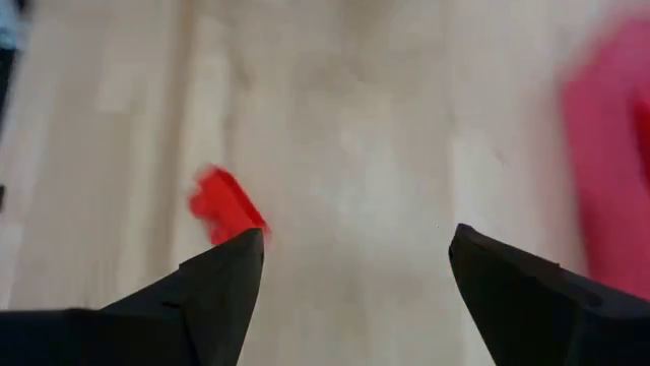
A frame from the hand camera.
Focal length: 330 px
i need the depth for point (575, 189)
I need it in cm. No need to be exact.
roughly 26 centimetres
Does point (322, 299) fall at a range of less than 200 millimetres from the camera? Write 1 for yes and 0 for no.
0
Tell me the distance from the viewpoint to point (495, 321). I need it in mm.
roughly 82 millimetres
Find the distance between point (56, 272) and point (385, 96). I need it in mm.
roughly 325 millimetres
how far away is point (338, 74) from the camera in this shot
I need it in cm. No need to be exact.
roughly 29 centimetres
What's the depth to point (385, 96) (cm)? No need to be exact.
roughly 29 centimetres
